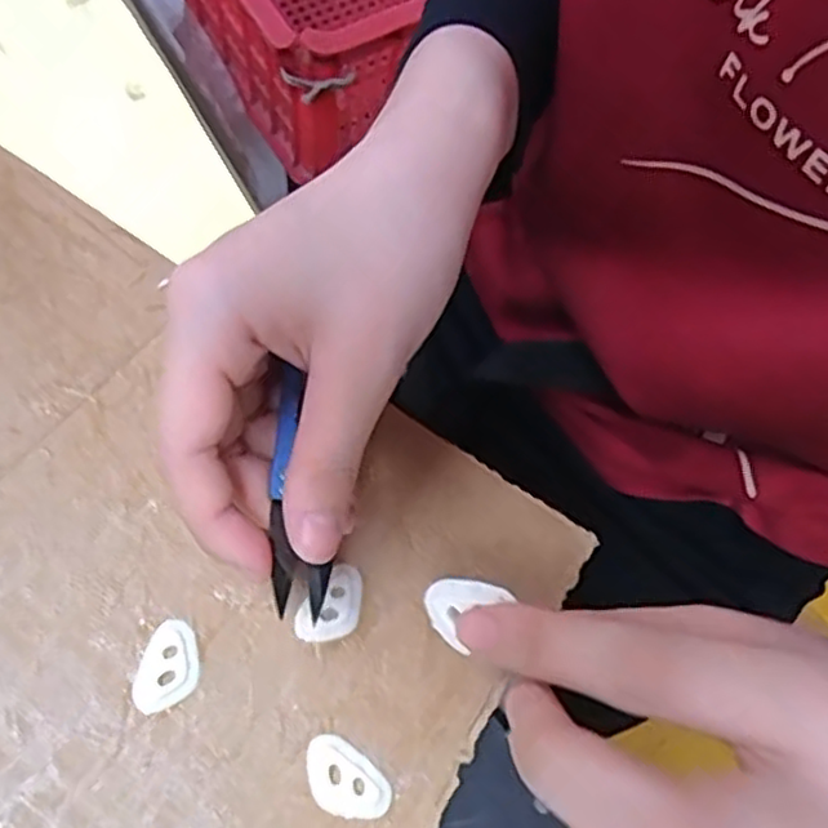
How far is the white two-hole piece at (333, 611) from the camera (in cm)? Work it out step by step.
Edges: (359, 571), (298, 639)
Real size ≈ 2.7 cm
Size in pixels = √((359 - 298)² + (639 - 571)²) = 91 px
Focal length ≈ 820 px
Distance from the camera = focal length · real size / size in pixels = 820 · 2.7 / 91 = 24.3 cm
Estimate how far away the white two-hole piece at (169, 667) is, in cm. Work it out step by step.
Edges: (184, 620), (148, 715)
Real size ≈ 2.9 cm
Size in pixels = √((184 - 148)² + (715 - 620)²) = 102 px
Distance from the camera = focal length · real size / size in pixels = 820 · 2.9 / 102 = 23.3 cm
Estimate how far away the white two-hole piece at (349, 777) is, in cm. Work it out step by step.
Edges: (306, 749), (385, 814)
Real size ≈ 2.8 cm
Size in pixels = √((385 - 306)² + (814 - 749)²) = 102 px
Distance from the camera = focal length · real size / size in pixels = 820 · 2.8 / 102 = 22.5 cm
